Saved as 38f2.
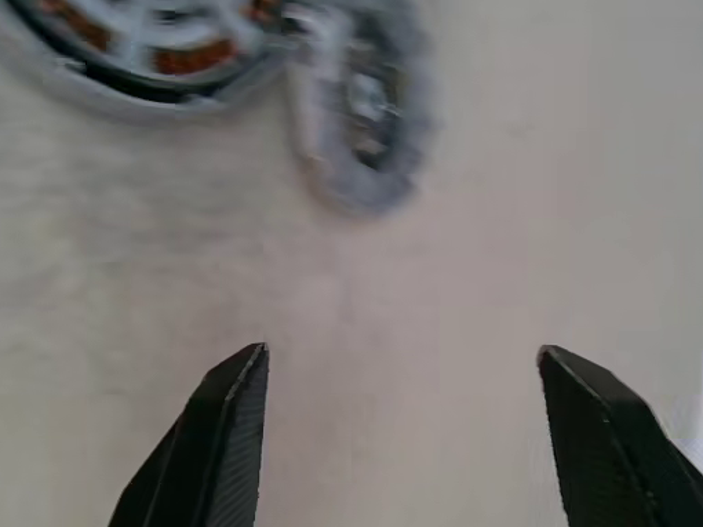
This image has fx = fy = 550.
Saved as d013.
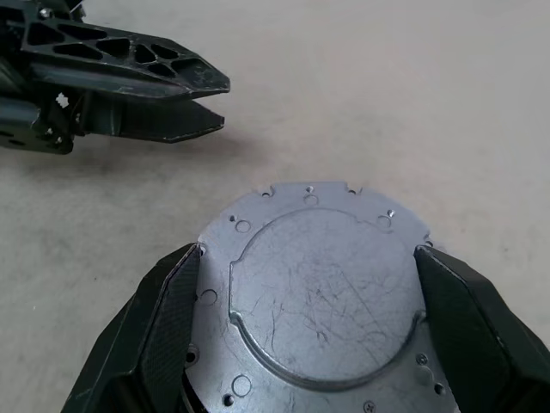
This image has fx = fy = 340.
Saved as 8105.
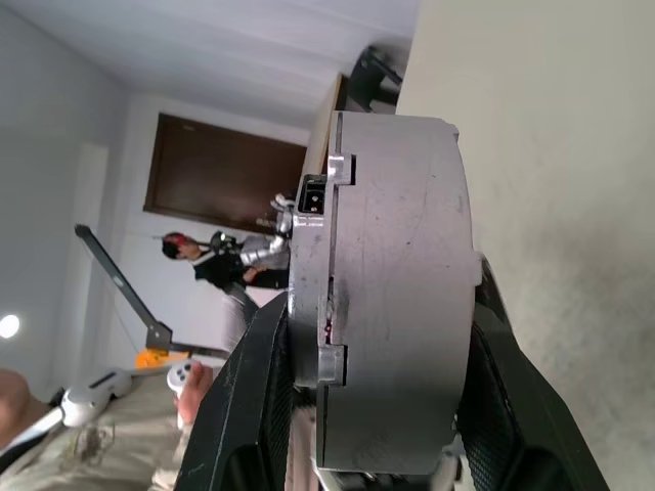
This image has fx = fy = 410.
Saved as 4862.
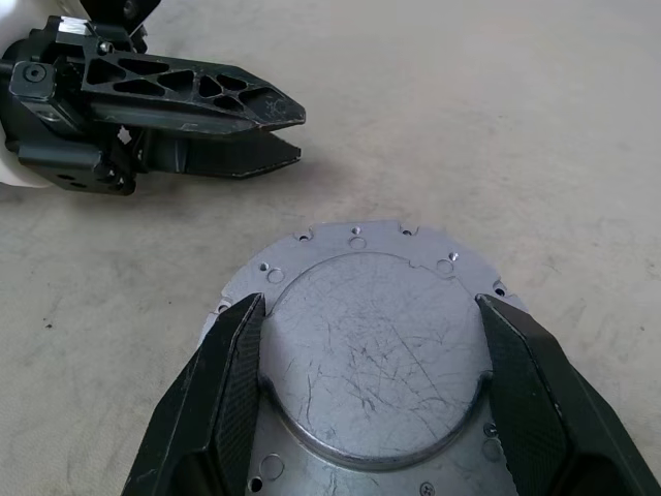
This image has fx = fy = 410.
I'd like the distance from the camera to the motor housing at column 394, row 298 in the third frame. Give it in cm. 7.2
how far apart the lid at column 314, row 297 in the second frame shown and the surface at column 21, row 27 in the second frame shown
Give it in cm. 12.7
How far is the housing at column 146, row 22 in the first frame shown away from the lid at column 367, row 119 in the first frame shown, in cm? 8.8
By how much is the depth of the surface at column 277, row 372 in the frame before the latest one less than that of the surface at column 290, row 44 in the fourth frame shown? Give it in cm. 18.2
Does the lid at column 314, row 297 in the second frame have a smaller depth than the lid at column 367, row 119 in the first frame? yes
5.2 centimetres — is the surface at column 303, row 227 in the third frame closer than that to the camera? no
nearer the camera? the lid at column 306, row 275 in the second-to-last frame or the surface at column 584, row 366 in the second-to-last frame lid at column 306, row 275 in the second-to-last frame
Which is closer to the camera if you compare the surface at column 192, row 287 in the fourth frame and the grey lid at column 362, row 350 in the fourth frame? grey lid at column 362, row 350 in the fourth frame
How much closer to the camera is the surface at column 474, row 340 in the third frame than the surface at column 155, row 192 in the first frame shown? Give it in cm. 8.4
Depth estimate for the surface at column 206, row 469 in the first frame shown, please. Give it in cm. 7.0
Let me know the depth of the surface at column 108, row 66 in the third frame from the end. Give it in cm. 11.0
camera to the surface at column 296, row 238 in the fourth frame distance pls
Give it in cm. 12.2
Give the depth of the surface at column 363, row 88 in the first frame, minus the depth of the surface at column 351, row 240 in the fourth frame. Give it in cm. 8.0
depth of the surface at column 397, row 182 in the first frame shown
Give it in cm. 22.0
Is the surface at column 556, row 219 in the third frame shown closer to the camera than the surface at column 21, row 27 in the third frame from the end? no
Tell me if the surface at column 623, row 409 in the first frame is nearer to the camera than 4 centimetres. no
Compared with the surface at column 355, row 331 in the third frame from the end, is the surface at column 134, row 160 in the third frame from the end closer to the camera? no
